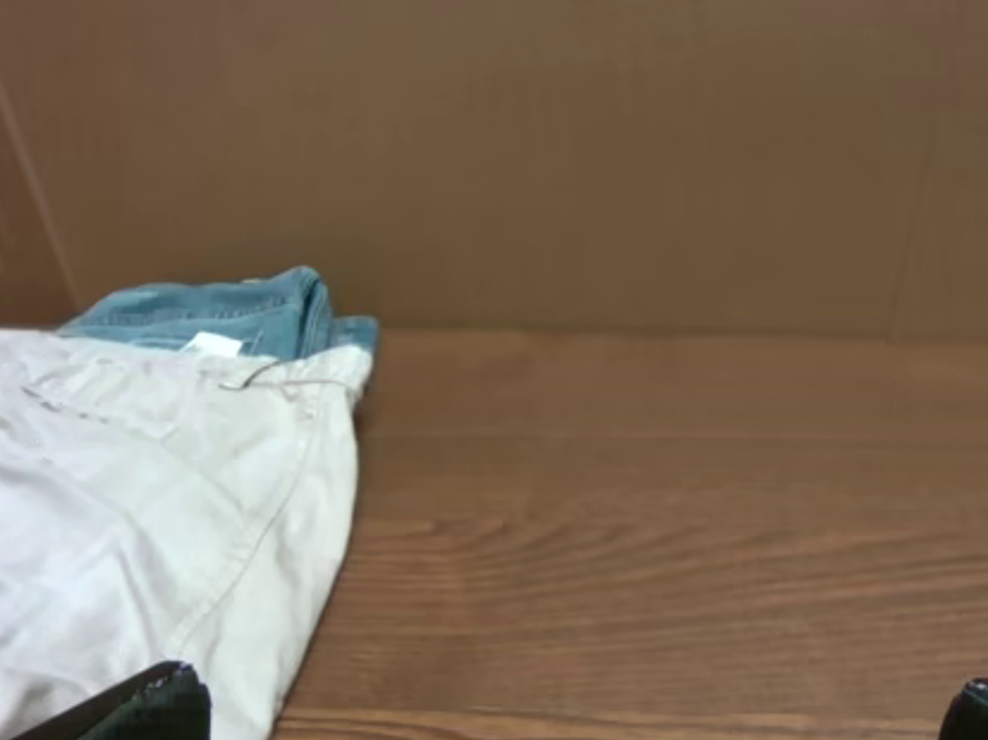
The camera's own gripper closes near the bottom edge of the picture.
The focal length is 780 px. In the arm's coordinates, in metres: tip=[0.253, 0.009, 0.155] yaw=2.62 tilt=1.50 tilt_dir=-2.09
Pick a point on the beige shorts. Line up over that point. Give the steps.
Beige shorts: pixel (32, 552)
Where the gripper would land: below the image
Error right in the image ≈ -0.236 m
Error up in the image ≈ 0.196 m
Image right, in the arm's axes = (cos(yaw), sin(yaw)) = (cos(2.62), sin(2.62)) = (-0.867, 0.498)
Image up, in the arm's axes = (-sin(yaw), cos(yaw)) = (-0.498, -0.867)
Move = error right × image right + error up × image up = -0.236 × (-0.867, 0.498) + 0.196 × (-0.498, -0.867) = (0.107, -0.287) m
Goal = tip + move = (0.253, 0.009) + (0.107, -0.287) = (0.360, -0.278) m
Distance to move = √(0.107² + (-0.287)²) = 0.306 m
Lined up before the move (within 0.02 m)? 0.306 ≥ 0.02, so no
